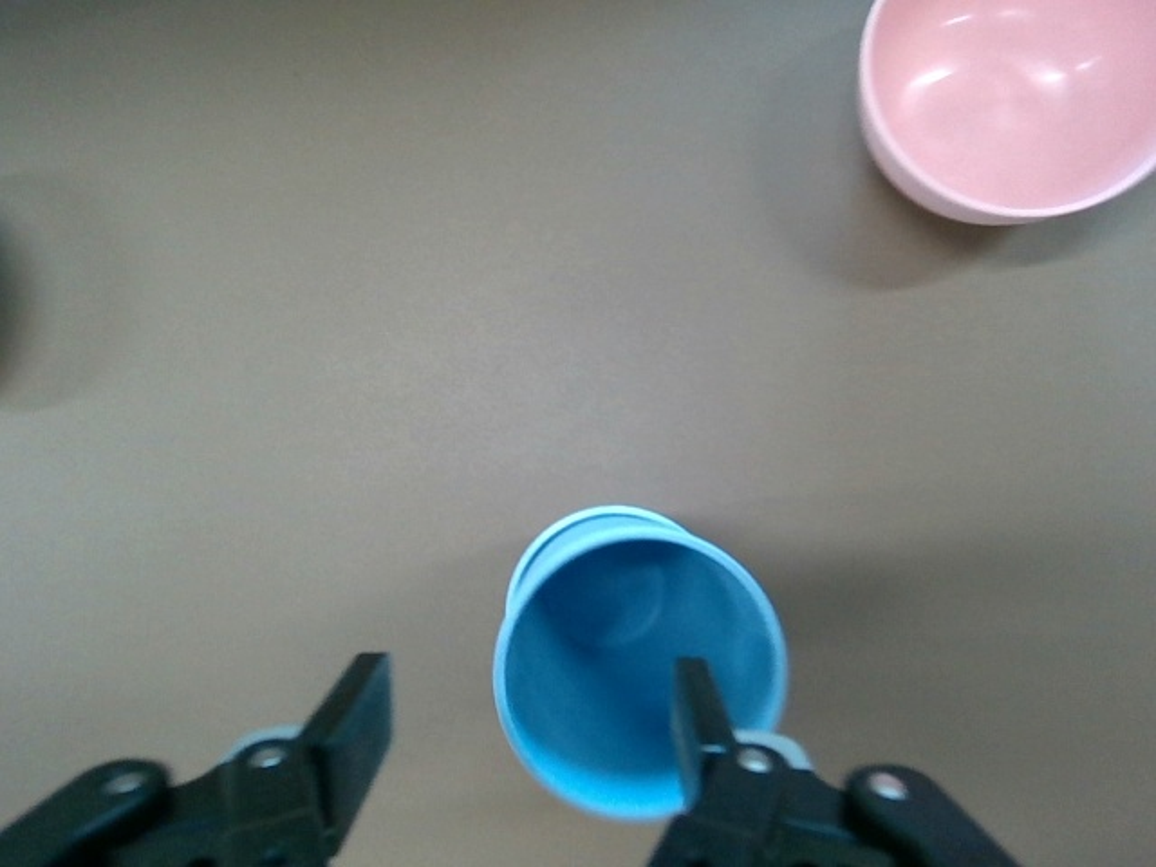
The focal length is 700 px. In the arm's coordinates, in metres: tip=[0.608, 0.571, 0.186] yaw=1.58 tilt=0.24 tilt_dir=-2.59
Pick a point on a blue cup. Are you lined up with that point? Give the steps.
Blue cup: pixel (620, 595)
Spot straight below the gripper: (604, 591)
Offset right in the picture ≈ 0.008 m
Offset up in the picture ≈ -0.002 m
Picture right, in the arm's axes = (cos(yaw), sin(yaw)) = (cos(1.58), sin(1.58)) = (-0.009, 1.000)
Picture up, in the arm's axes = (-sin(yaw), cos(yaw)) = (-1.000, -0.009)
Move = offset right * picture right + offset up * picture up = 0.008 * (-0.009, 1.000) + (-0.002) * (-1.000, -0.009) = (0.002, 0.008) m
New position = tip + move = (0.608, 0.571) + (0.002, 0.008) = (0.610, 0.579) m
Distance to move = sqrt(0.002^2 + 0.008^2) = 0.008 m
Lined up (within 0.02 m)? 0.008 < 0.02, so yes
